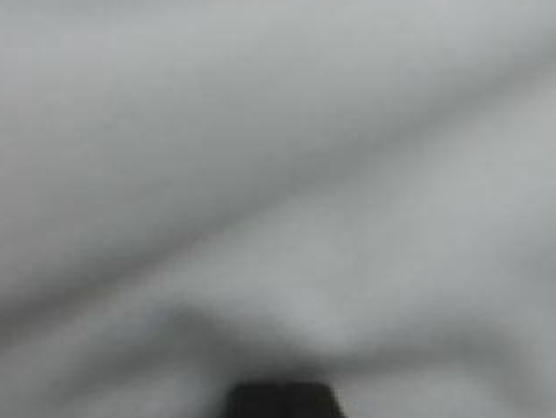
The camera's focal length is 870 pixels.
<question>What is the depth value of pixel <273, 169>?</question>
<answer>It's roughly 11.2 centimetres from the lens.</answer>
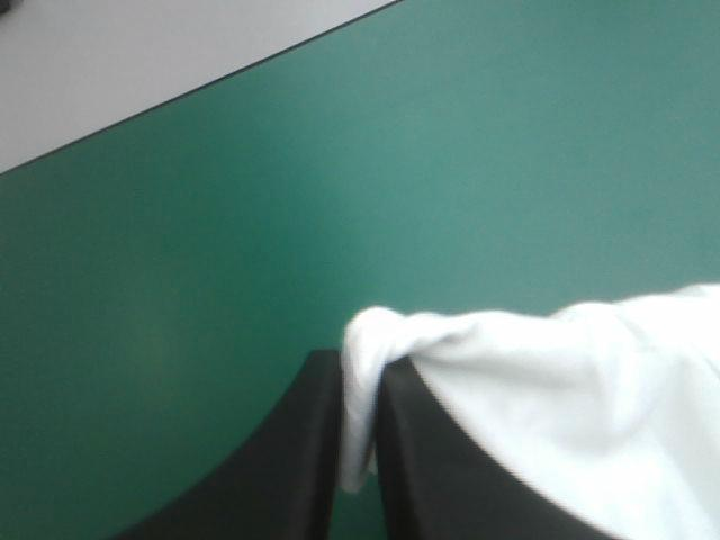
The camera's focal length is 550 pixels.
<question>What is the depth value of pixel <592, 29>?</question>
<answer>It's roughly 22.2 centimetres from the lens.</answer>
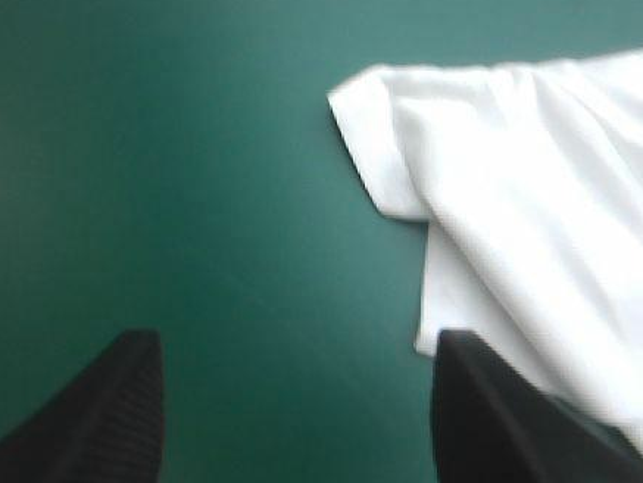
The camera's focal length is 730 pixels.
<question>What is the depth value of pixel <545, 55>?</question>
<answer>It's roughly 34.8 centimetres from the lens.</answer>
